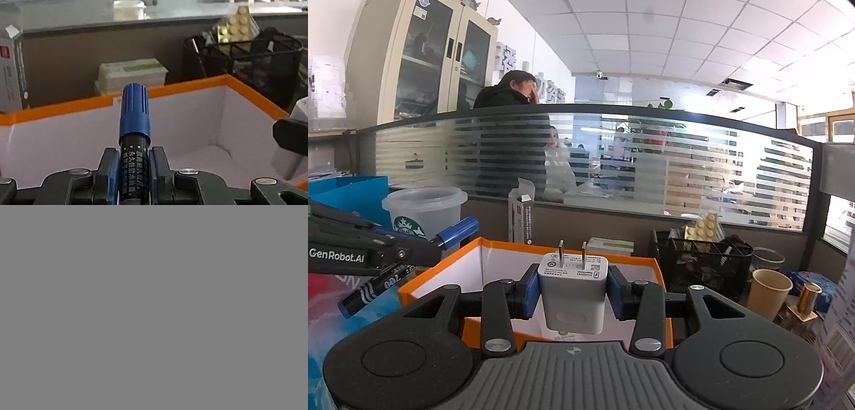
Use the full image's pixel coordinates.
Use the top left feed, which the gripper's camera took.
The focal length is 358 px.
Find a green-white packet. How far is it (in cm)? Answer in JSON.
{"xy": [134, 71], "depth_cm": 52.9}
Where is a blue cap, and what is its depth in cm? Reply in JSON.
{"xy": [134, 117], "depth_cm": 15.6}
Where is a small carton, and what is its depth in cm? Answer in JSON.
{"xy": [0, 64], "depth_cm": 44.0}
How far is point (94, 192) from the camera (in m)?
0.099
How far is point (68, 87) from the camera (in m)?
0.543
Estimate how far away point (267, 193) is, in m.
0.084
